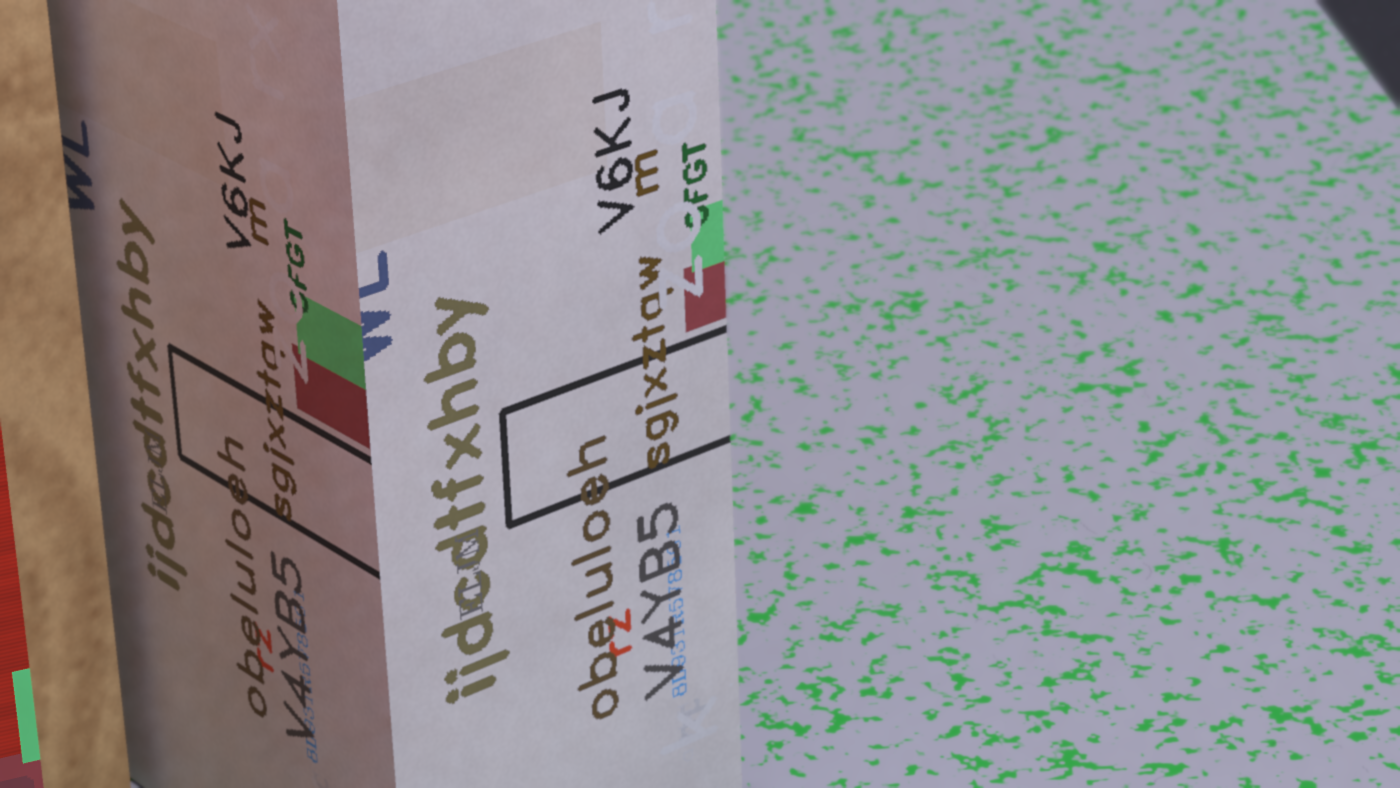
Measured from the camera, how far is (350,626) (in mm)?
615

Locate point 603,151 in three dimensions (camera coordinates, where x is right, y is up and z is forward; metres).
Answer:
(-0.014, 0.036, 0.605)

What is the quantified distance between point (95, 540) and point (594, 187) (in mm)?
110

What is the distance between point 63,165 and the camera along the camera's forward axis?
631 millimetres

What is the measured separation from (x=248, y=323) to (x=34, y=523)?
0.060m

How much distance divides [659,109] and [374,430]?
0.064m

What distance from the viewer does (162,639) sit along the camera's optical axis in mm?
665

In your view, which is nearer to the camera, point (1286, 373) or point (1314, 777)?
point (1314, 777)

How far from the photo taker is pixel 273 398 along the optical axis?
61.3 centimetres

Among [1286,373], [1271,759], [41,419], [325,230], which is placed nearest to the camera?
[325,230]

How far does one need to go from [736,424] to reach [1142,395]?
80mm

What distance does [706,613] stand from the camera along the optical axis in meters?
0.650

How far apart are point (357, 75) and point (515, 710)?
0.364 ft

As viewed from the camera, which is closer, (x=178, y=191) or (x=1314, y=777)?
(x=178, y=191)

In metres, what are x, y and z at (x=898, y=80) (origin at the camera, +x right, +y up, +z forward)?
(0.047, 0.074, 0.970)

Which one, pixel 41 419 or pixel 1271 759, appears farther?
pixel 1271 759

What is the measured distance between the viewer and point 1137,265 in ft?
2.851

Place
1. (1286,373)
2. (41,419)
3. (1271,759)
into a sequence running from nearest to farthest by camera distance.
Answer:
(41,419), (1271,759), (1286,373)

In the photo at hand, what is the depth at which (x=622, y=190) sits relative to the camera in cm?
61.0

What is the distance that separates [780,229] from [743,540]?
14.5 cm

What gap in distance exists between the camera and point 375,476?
597mm

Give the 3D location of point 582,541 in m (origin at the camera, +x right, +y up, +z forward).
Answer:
(-0.018, -0.022, 0.628)

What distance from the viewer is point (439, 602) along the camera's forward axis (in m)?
0.613
